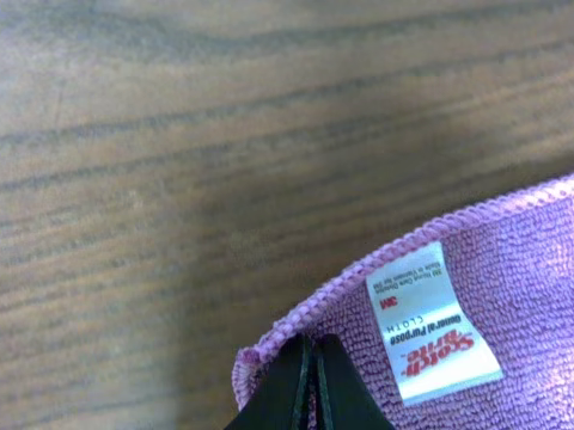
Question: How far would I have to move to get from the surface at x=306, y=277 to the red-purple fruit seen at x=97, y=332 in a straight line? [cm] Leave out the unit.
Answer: no red-purple fruit in view

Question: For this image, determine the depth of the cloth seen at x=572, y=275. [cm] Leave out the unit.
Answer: 9.2

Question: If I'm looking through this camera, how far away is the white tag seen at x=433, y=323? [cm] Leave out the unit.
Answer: 9.6

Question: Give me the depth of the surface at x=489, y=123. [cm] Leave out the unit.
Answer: 10.1

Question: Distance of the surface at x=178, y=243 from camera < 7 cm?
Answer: nope

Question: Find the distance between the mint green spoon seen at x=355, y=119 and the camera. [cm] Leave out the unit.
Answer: mint green spoon not found

